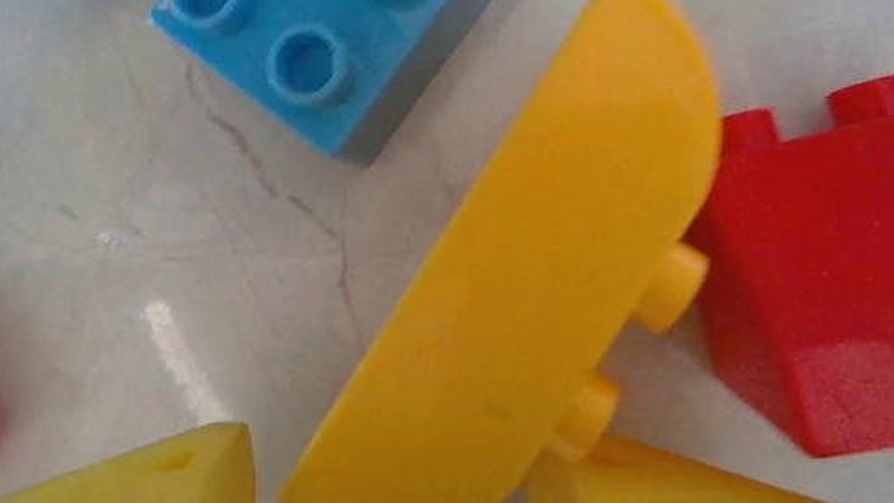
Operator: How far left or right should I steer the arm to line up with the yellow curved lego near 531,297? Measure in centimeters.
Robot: right 1.3 cm
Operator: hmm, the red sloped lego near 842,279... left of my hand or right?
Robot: right
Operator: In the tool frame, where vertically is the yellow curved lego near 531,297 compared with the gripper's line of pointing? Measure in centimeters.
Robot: up 3.3 cm
